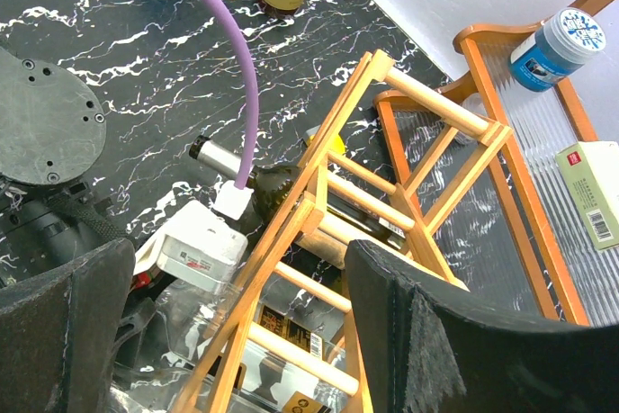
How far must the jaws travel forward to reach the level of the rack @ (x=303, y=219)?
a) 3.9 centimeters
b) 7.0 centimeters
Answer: b) 7.0 centimeters
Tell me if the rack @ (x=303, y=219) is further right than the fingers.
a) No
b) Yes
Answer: b) Yes
